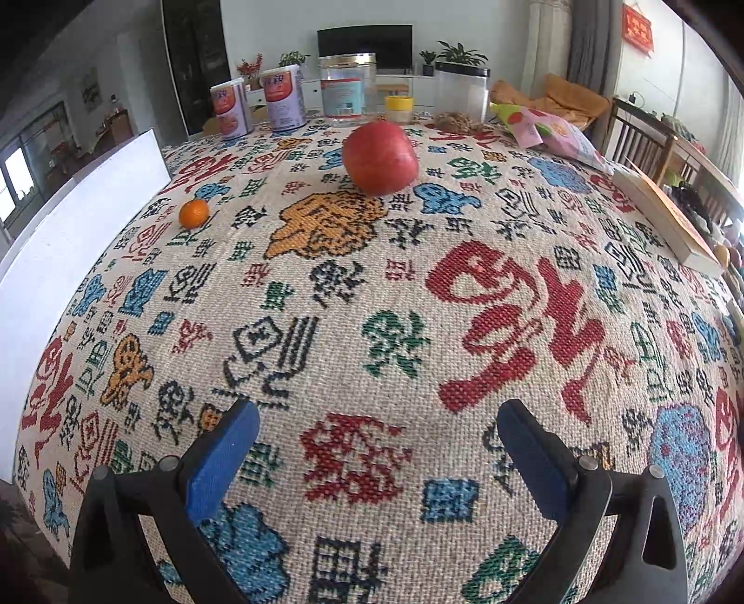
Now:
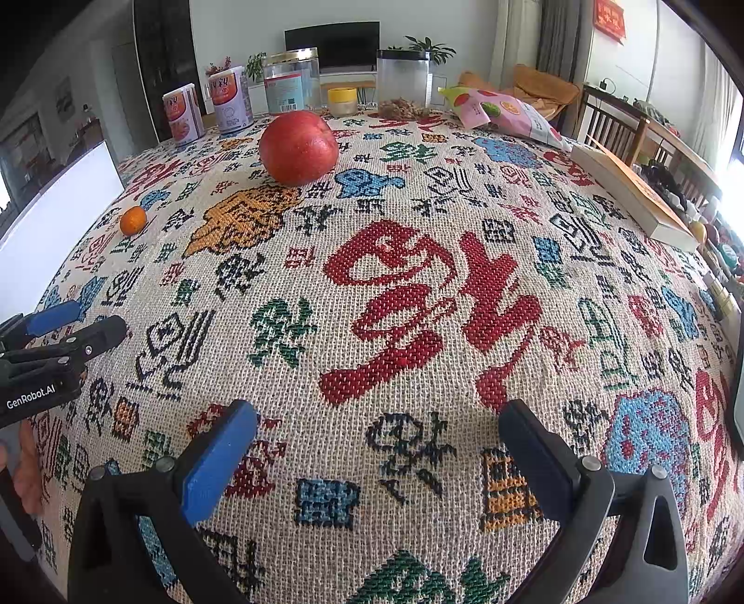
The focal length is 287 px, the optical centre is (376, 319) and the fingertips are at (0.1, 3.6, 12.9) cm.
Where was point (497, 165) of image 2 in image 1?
[555, 190]
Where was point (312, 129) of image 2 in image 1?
[401, 143]
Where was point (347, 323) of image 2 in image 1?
[457, 338]
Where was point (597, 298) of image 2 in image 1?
[643, 323]
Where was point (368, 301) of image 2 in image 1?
[472, 318]
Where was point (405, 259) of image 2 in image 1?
[496, 280]
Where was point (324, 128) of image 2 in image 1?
[407, 141]
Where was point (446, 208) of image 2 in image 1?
[524, 233]
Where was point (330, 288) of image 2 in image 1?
[436, 304]
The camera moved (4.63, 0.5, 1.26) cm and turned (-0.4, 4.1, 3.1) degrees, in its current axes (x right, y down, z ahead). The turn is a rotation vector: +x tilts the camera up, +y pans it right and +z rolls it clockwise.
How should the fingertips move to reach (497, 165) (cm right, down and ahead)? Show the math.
Same point in image 1: (555, 190)
Lens distortion: too large to triangulate
Estimated depth: about 25.0 cm
Right of the camera: about 12.8 cm
Down from the camera: about -16.2 cm
Offset = (right, down, depth) - fingertips = (12.8, -16.2, 25.0) - (0.1, 3.6, 12.9) = (12.7, -19.8, 12.1) cm
Is that point where the fingertips would close? no
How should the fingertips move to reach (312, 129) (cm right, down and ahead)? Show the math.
Same point in image 1: (401, 143)
Lens distortion: too large to triangulate
Estimated depth: about 17.9 cm
Right of the camera: about -4.8 cm
Down from the camera: about -14.4 cm
Offset = (right, down, depth) - fingertips = (-4.8, -14.4, 17.9) - (0.1, 3.6, 12.9) = (-4.9, -18.0, 5.0) cm
Is that point where the fingertips would close? no
